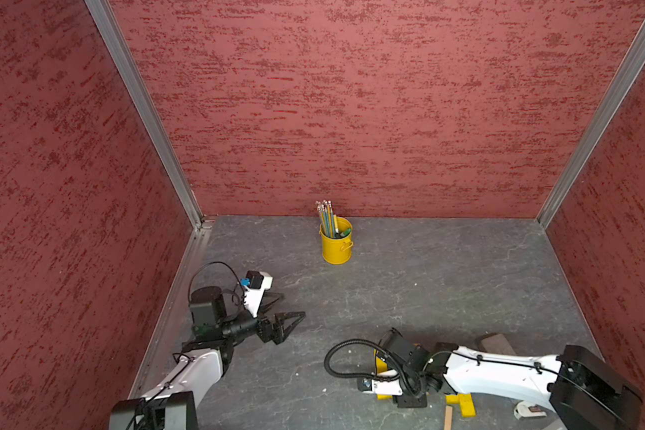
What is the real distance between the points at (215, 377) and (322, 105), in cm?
69.7
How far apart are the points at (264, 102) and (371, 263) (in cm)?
54.2
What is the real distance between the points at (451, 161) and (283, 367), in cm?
75.4
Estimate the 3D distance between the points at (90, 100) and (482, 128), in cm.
94.5
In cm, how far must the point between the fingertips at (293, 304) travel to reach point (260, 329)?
10.5
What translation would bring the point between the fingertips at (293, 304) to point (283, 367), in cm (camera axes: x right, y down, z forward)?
-3.7, 16.6, 6.2
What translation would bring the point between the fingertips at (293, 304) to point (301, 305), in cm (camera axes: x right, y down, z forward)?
-0.9, 2.7, 18.2
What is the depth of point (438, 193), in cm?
118.3
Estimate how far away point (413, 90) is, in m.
0.914
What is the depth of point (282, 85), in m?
0.911
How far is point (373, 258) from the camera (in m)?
1.131
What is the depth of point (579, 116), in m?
0.987
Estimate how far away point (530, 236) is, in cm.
120.8
